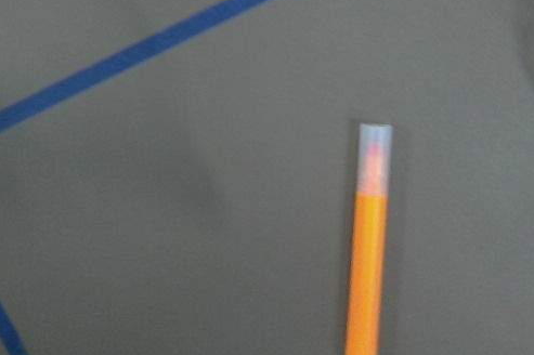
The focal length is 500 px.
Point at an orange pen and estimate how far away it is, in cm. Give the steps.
Position in the image: (376, 136)
Opposite edges: (352, 243), (383, 245)
Size in pixels = sqrt((383 - 352)**2 + (245 - 243)**2) = 31 px
True size ~ 1.7 cm
Distance from the camera = focal length * true size / size in pixels = 500 * 1.7 / 31 = 27.4 cm
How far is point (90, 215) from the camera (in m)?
0.272
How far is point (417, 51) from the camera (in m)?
0.266
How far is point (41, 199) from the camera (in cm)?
27.1
